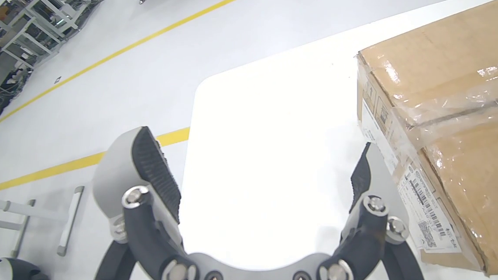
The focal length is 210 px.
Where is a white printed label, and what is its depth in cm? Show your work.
Pixel: (430, 224)
Opposite edges: (403, 176), (442, 252)
Size in pixels = √((442 - 403)² + (252 - 176)²) = 85 px
True size ≈ 8.5 cm
Distance from the camera = focal length · true size / size in pixels = 210 · 8.5 / 85 = 21.0 cm
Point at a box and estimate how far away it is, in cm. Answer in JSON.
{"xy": [453, 96], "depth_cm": 18.9}
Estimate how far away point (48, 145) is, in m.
1.966
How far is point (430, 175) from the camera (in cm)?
17.7
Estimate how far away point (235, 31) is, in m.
1.738
